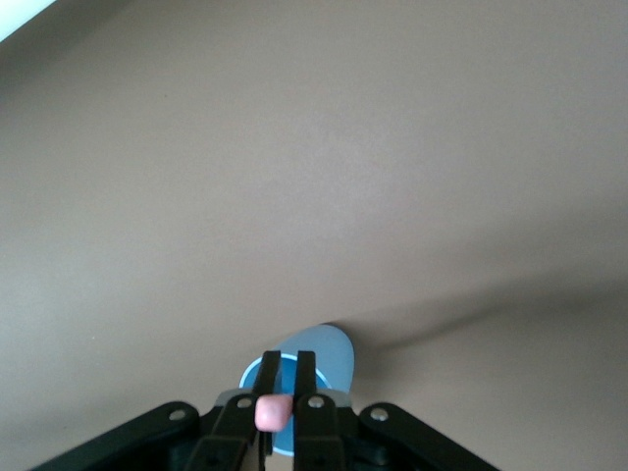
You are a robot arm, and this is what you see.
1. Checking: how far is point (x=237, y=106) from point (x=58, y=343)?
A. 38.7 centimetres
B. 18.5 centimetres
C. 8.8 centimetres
A. 38.7 centimetres
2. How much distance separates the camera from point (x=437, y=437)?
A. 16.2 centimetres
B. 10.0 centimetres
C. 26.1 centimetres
B. 10.0 centimetres
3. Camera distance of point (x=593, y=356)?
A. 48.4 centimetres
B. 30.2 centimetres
B. 30.2 centimetres
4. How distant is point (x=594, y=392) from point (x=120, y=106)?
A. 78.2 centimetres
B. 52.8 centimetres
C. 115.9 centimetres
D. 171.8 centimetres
B. 52.8 centimetres
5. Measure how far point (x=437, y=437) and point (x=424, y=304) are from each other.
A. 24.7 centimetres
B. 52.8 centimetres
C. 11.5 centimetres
A. 24.7 centimetres
